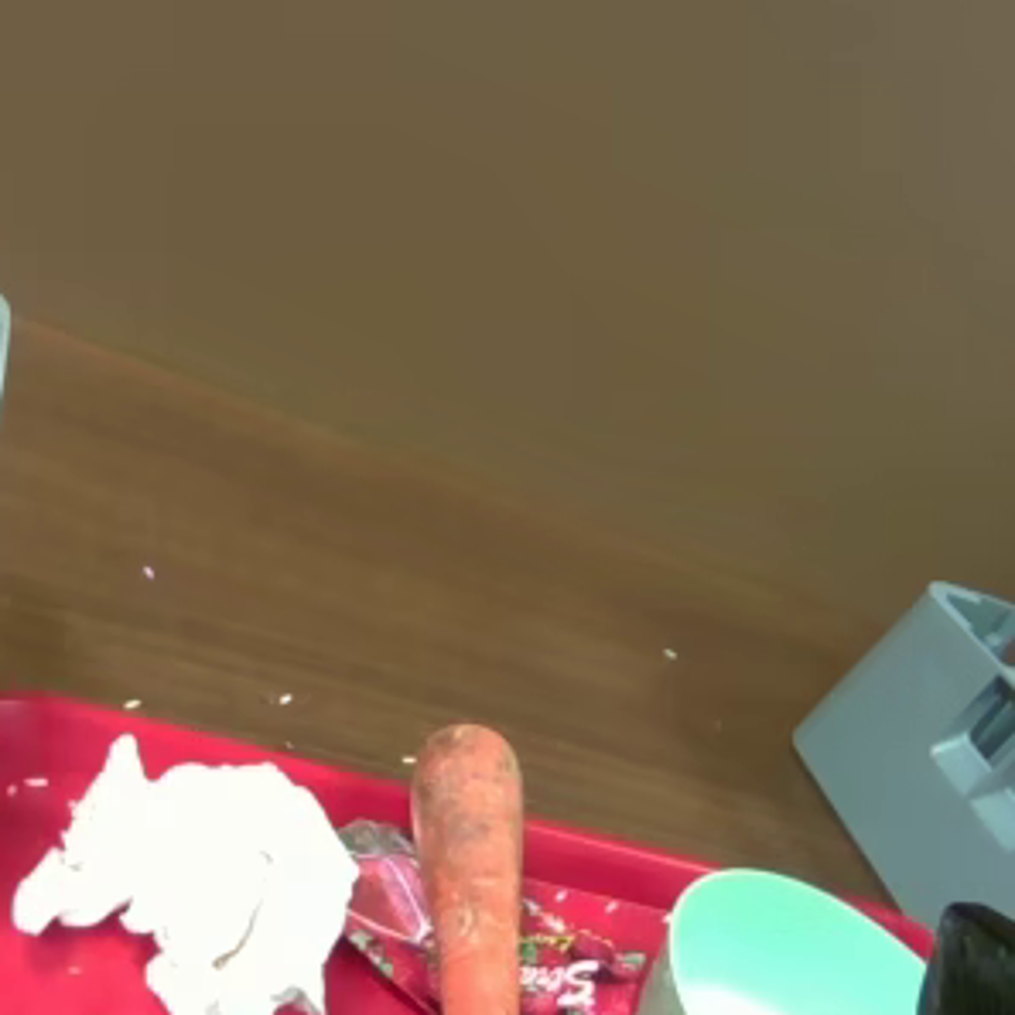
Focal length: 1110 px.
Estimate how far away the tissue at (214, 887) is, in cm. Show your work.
Physical size ≈ 7.6 cm
Edges: (75, 805), (327, 955)
Size in the image = √((327 − 75)² + (955 − 805)²) = 293 px
Distance = focal length × physical size / size in the image = 1110 × 7.6 / 293 = 28.8 cm
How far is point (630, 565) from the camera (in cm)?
65.0
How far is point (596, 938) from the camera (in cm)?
34.7
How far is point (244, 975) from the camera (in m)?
0.272
